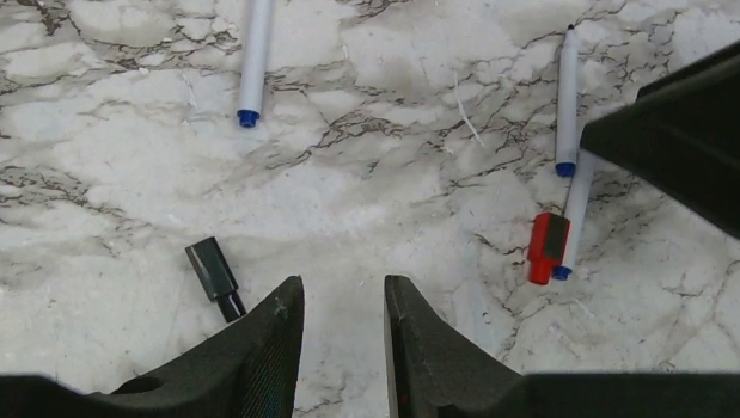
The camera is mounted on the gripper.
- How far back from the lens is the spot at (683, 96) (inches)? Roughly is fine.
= 7
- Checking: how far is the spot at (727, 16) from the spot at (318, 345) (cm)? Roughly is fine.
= 33
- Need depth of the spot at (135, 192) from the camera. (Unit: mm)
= 206
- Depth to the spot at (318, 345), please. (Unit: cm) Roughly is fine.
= 22
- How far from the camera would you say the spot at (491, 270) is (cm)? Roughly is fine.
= 25
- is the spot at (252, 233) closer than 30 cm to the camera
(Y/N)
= Y
